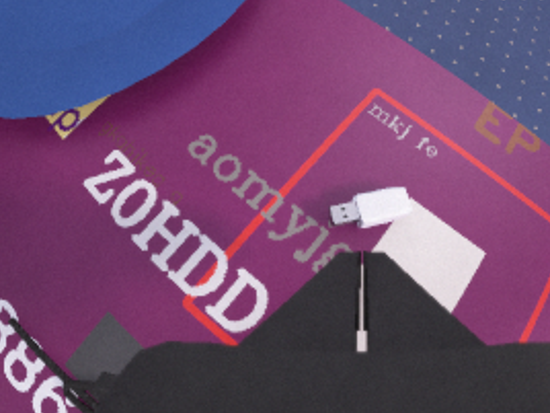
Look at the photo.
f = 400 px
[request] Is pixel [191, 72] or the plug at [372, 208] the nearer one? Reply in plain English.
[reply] Should be the plug at [372, 208].
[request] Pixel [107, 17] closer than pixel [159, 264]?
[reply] nope
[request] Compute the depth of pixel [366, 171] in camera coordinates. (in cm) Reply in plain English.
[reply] I'd say 18.4 cm.
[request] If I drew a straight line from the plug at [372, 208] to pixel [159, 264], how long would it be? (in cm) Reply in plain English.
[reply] Best guess: 9.7 cm.
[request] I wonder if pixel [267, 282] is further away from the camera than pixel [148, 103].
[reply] nope
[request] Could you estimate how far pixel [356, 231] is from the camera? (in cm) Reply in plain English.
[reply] Around 17.5 cm.
